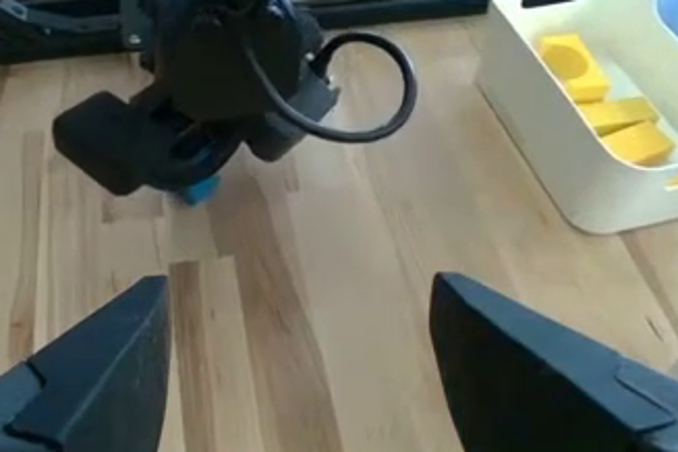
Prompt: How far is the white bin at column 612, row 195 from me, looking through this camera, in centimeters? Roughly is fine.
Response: approximately 43 centimeters

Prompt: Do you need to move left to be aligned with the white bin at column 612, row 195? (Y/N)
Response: N

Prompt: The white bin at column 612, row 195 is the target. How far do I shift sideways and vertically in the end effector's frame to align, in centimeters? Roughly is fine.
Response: 23 centimeters to the right and 10 centimeters down

